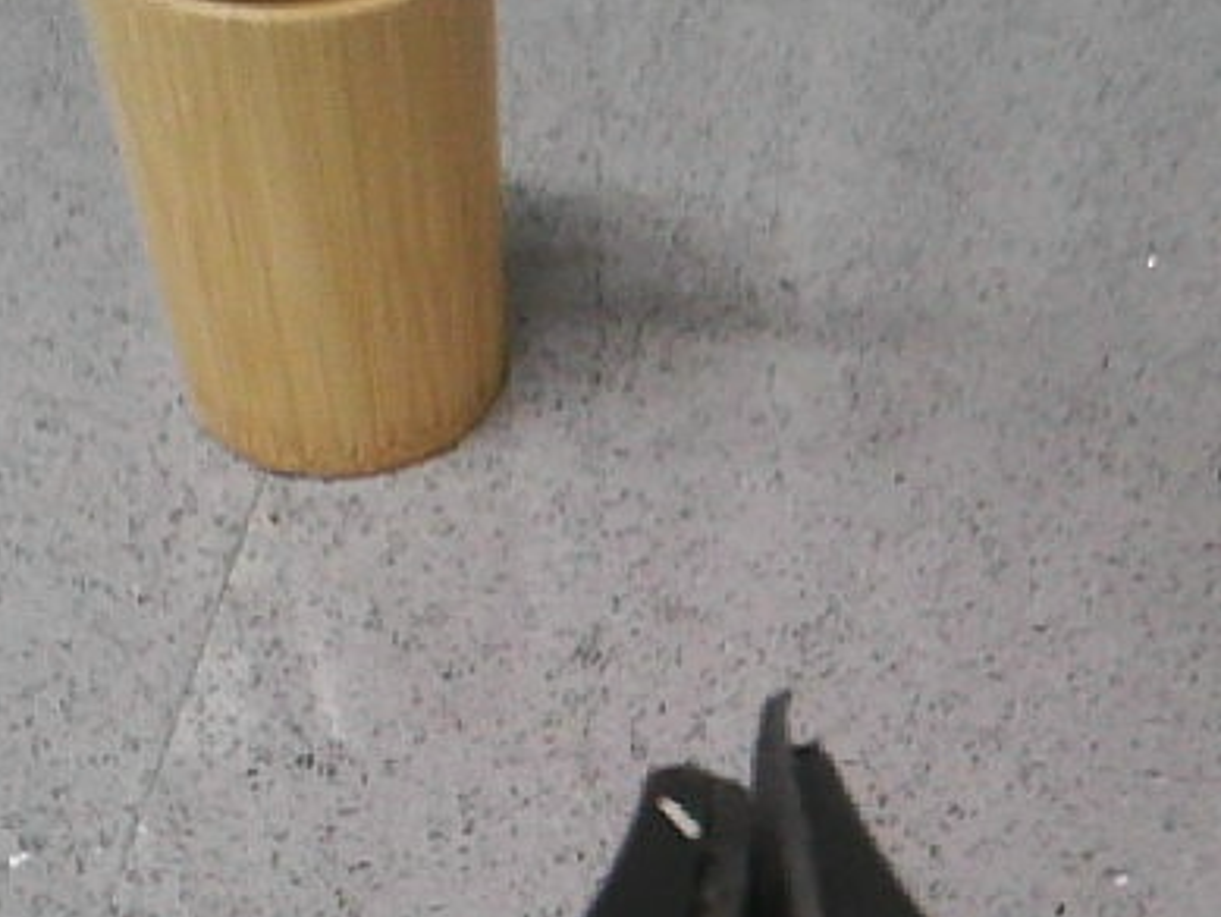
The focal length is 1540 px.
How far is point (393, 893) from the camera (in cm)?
30.9
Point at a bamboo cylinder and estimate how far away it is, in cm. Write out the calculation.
Location: (302, 108)
Edges: (129, 182), (493, 84)
Size in the image = √((493 − 129)² + (182 − 84)²) = 377 px
True size ≈ 7.8 cm
Distance from the camera = focal length × true size ÷ size in the image = 1540 × 7.8 ÷ 377 = 31.9 cm
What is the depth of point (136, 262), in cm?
42.2
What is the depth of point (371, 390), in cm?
35.6
